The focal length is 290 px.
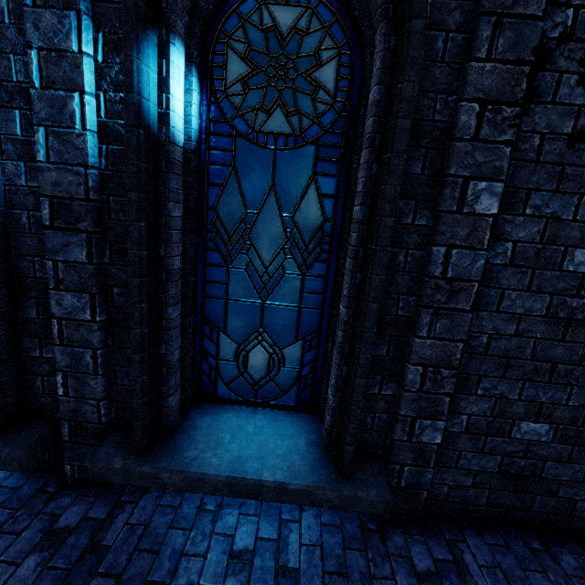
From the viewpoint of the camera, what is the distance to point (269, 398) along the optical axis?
3049mm

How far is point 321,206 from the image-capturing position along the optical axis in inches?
103

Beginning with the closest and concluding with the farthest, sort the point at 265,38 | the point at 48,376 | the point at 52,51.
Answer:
1. the point at 52,51
2. the point at 265,38
3. the point at 48,376

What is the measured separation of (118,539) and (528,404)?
142 inches

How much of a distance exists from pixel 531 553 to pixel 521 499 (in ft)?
1.33

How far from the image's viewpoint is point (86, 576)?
2121mm

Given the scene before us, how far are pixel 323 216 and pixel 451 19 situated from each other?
152 cm

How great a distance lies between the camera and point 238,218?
2.66 m

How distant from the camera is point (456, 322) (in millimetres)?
2309

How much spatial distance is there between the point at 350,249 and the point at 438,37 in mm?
1501

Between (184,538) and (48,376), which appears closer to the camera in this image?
(184,538)

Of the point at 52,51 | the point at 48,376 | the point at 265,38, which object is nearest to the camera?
the point at 52,51

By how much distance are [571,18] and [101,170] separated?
11.1 feet

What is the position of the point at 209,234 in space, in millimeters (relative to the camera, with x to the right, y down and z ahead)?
(-763, -536, 2699)

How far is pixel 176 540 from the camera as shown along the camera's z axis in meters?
2.41

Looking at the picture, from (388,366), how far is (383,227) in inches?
47.7

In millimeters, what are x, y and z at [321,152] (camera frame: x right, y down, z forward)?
(247, -1202, 2506)

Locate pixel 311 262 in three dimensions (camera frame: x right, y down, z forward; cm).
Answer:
(17, -28, 272)

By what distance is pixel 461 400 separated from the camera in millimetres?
2531

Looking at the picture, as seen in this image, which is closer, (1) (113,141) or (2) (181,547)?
(1) (113,141)

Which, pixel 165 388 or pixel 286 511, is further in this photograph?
pixel 286 511

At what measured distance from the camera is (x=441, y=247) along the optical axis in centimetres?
219

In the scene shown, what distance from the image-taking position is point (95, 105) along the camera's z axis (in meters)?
2.13
